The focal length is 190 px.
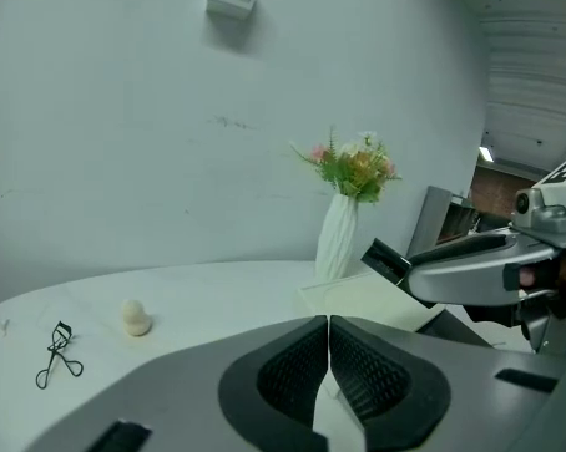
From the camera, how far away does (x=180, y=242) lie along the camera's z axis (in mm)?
403

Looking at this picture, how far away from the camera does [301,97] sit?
0.389 m

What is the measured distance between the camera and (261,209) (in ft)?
1.500

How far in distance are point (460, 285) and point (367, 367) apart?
0.084 meters

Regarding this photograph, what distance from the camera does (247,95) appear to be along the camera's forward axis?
13.68 inches

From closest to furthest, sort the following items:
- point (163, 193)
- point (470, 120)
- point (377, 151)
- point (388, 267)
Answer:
1. point (388, 267)
2. point (377, 151)
3. point (163, 193)
4. point (470, 120)

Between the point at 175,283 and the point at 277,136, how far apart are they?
1.235ft

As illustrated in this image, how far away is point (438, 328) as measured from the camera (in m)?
0.251

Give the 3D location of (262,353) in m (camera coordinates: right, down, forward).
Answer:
(-0.010, 0.050, 0.068)

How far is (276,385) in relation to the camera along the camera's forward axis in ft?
0.200

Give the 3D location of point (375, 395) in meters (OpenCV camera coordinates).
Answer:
(0.034, 0.071, 0.056)

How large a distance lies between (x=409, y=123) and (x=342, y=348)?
790mm

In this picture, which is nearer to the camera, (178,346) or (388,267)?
(388,267)

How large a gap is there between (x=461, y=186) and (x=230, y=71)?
1.606 m

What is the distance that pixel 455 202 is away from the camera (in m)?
0.665

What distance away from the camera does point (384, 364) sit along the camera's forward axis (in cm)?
5.5

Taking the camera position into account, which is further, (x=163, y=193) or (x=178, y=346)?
(x=163, y=193)
